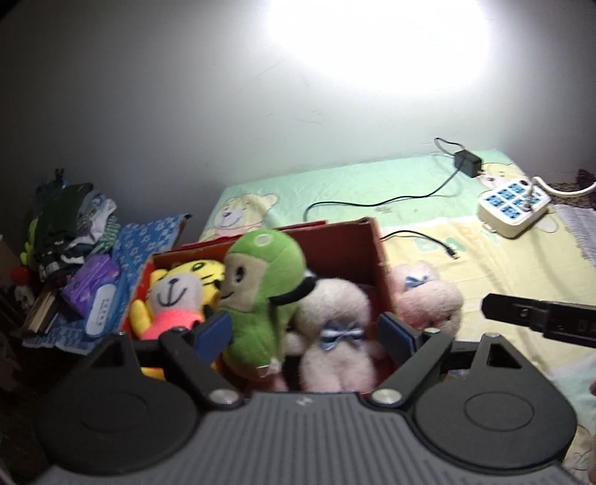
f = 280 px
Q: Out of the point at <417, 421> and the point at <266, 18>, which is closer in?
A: the point at <417, 421>
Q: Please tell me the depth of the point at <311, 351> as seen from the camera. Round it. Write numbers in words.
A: nine inches
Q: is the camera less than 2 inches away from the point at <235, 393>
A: no
